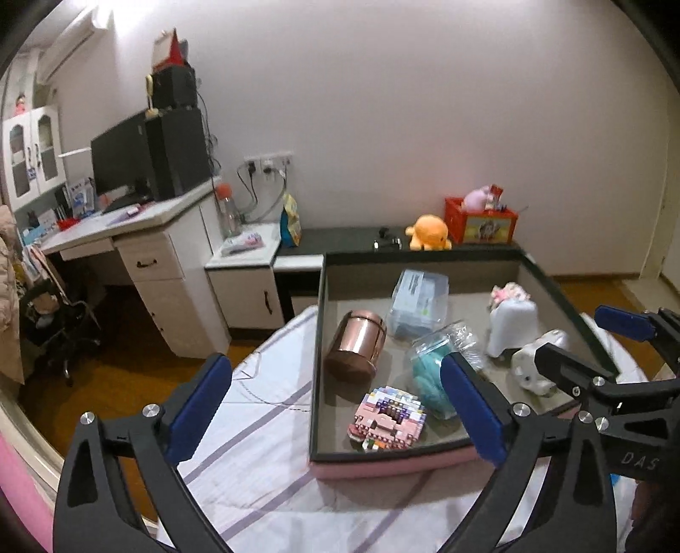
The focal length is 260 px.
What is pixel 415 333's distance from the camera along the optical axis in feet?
0.82

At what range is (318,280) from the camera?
1.06 metres

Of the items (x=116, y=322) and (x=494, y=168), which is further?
(x=116, y=322)

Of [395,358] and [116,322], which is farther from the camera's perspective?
[116,322]

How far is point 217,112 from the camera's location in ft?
3.17

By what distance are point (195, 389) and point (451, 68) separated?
54.34 inches

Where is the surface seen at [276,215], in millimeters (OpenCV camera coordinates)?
(-281, -318, 1257)

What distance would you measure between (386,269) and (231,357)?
105.6cm

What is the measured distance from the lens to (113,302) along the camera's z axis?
1.52 meters

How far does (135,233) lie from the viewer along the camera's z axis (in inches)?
29.30

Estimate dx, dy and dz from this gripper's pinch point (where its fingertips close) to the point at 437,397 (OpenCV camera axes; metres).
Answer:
(0.077, 0.052, 0.037)

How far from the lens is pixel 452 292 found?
0.32 meters

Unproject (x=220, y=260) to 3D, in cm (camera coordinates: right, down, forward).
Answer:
(-47.2, -8.0, 102.2)

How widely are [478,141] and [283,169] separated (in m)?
0.96

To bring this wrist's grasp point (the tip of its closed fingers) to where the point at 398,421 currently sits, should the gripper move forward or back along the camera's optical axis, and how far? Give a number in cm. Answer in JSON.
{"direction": "forward", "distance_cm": 3.5}

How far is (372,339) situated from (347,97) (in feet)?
3.67

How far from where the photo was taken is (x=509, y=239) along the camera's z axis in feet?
3.45

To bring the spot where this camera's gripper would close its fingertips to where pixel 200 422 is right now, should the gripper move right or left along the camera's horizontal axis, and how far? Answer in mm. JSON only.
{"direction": "left", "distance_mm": 46}

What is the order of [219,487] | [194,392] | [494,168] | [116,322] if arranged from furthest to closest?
[116,322] > [494,168] > [219,487] > [194,392]

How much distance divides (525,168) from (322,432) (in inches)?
60.53

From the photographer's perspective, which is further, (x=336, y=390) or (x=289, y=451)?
(x=336, y=390)

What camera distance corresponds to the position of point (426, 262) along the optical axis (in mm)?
313

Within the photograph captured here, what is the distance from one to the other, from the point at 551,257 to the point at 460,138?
3.509 ft

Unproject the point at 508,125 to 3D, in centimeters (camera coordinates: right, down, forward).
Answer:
(88.9, -78.2, 93.1)

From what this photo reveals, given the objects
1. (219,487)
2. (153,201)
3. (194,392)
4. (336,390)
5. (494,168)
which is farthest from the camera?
(494,168)

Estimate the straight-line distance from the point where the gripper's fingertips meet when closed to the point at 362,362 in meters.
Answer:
0.08

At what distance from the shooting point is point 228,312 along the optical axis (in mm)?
1136
